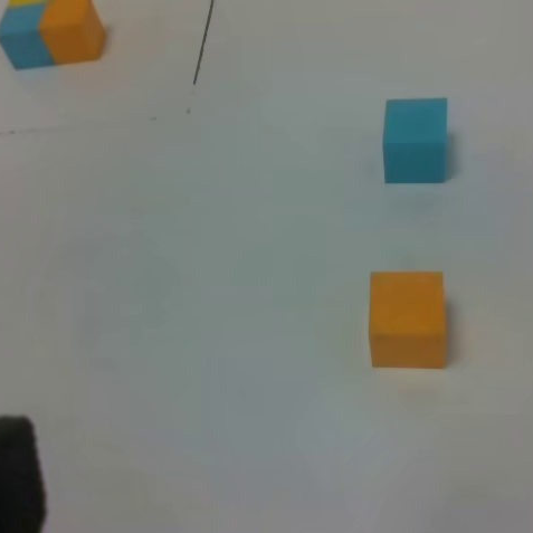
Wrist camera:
Width across the blue cube at x=416, y=139, please. Report lengths in inches. Digits only.
1.6
Estimate the camera's range to the orange cube at x=407, y=317. Report lengths in inches. Digits only.
14.2
What's the straight distance from the orange cube at x=407, y=317 over to the blue cube at x=416, y=139 in inches? Digits only.
5.3
Need depth of the blue cube at x=416, y=139 from the camera. Report lengths in inches. Digits only.
17.1
